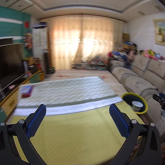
Operator: quick q: point x=28, y=67 under 89 in from the cam?
Robot: Yes
Operator: quick q: the white cup seen at x=137, y=105 under 10 in from the cam?
Robot: No
Operator: quick q: the yellow cloth seen at x=77, y=133 under 20 in from the cam?
Robot: Yes
Operator: quick q: the bin seen at x=141, y=100 under 11 in from the cam?
Robot: No
Operator: quick q: the low cabinet seen at x=11, y=101 under 10 in from the cam?
Robot: No
